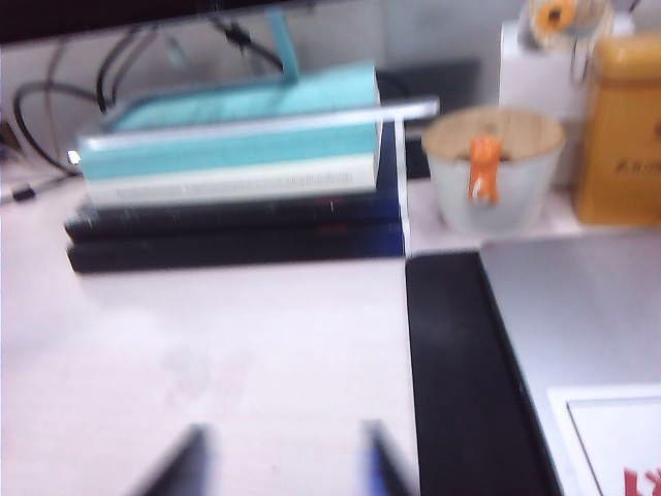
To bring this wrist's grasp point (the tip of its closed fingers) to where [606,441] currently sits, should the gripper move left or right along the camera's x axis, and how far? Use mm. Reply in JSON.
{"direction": "right", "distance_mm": 129}

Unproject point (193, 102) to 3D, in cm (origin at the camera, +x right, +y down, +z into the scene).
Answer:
(-14.4, -14.5, 47.6)

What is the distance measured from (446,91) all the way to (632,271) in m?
0.336

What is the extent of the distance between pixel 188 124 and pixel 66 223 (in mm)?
135

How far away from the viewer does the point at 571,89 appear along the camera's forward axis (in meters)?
0.371

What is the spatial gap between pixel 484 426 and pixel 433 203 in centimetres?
23.8

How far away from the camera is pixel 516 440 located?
23.2 centimetres

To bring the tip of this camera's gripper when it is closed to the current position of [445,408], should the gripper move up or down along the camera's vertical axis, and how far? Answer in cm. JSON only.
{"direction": "down", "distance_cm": 5.0}

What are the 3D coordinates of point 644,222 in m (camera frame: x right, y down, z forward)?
(0.229, -0.018, 0.351)

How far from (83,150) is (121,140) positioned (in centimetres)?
3.3

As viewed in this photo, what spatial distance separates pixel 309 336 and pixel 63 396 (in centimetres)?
16.3

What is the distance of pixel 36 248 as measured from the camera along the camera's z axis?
18.69 inches

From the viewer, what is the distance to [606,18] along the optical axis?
354 millimetres

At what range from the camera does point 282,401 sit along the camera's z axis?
28.0 cm

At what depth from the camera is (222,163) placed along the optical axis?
39.3 centimetres

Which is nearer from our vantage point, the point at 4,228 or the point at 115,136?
the point at 115,136

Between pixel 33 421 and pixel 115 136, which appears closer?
pixel 33 421

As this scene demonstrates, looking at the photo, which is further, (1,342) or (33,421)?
(1,342)

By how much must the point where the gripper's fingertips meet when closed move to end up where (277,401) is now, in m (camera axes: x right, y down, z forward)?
(-0.026, 0.055, 0.185)

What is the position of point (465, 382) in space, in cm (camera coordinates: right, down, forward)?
(7.3, 7.7, 26.6)

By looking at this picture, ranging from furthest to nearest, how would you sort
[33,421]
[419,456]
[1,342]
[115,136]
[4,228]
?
[4,228], [115,136], [1,342], [33,421], [419,456]

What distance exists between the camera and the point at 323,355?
30.6 cm

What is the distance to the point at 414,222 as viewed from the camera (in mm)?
415

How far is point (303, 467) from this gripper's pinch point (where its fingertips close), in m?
0.168

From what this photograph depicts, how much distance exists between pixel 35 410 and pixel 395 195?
28.6 cm

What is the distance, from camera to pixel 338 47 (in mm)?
547

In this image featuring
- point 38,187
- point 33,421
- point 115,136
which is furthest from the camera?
point 38,187
